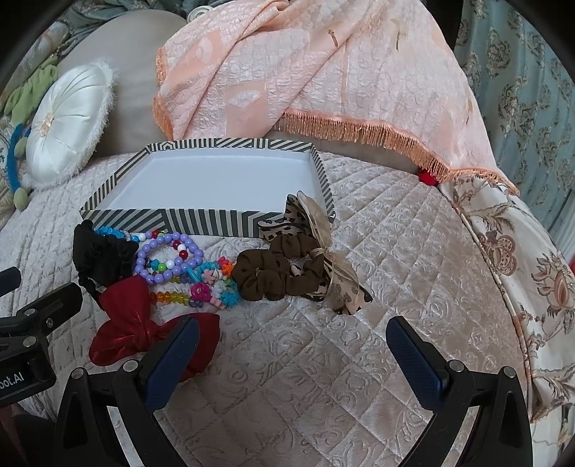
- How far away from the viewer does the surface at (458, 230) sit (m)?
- approx. 0.334 m
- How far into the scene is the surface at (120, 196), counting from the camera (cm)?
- approx. 27.4 cm
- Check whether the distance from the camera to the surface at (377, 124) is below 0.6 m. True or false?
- true
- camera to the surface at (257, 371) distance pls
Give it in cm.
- approx. 14.0 cm
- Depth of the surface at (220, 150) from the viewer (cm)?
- approx. 37.0 cm
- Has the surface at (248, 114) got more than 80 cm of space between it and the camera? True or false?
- false
